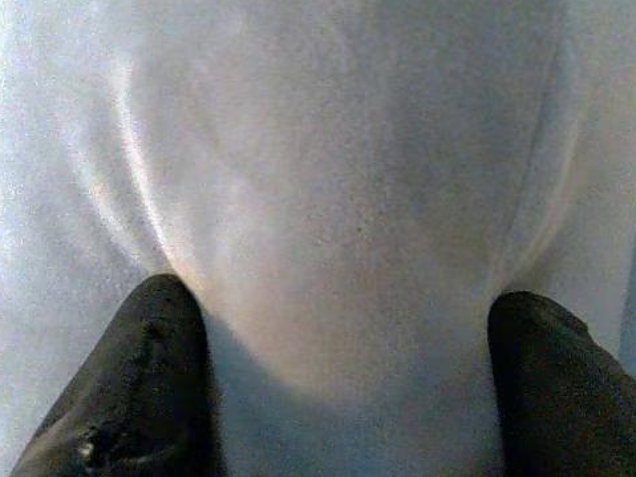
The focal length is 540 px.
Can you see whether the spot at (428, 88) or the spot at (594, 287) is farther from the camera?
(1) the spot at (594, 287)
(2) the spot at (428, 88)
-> (1)
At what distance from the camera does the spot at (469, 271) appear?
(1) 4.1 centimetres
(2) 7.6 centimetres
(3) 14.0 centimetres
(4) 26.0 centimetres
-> (2)
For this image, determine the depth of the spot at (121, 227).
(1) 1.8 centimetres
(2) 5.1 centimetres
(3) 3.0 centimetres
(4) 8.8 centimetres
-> (4)
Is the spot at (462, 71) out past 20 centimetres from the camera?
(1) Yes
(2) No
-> (2)
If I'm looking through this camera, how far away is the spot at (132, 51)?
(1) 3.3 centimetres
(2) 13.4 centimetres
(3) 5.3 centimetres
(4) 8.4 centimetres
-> (4)
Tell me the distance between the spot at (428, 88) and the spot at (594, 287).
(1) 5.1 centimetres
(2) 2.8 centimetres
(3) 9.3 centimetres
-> (1)
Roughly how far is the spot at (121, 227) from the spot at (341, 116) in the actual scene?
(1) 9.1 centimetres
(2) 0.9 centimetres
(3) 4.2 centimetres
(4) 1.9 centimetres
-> (3)
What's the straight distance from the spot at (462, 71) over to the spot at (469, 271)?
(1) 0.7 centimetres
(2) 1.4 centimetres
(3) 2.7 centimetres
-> (3)
